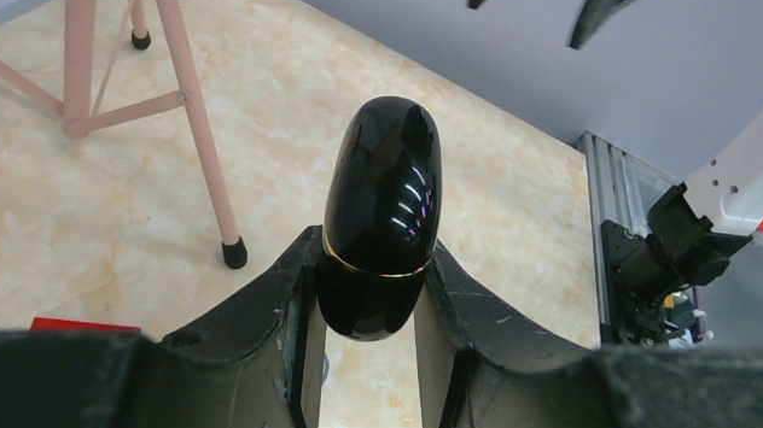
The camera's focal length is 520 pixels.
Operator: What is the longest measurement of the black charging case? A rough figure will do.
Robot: Taking its longest dimension, the black charging case measures about 5 centimetres.
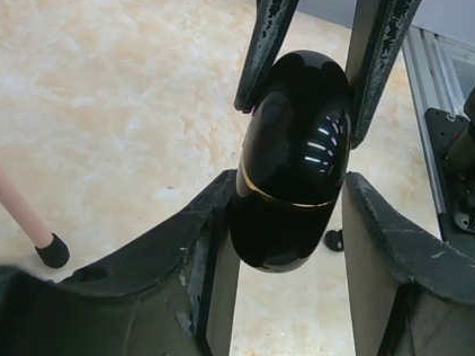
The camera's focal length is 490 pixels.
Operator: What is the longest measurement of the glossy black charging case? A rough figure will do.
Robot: Taking its longest dimension, the glossy black charging case measures about 5 centimetres.
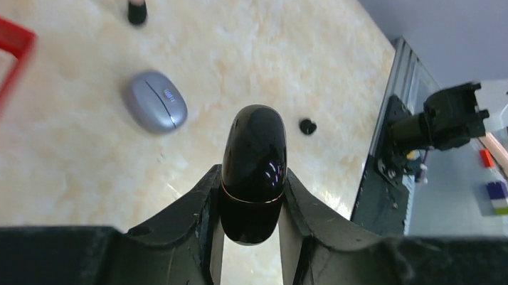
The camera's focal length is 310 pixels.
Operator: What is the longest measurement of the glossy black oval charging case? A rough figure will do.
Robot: Taking its longest dimension, the glossy black oval charging case measures about 6 centimetres.
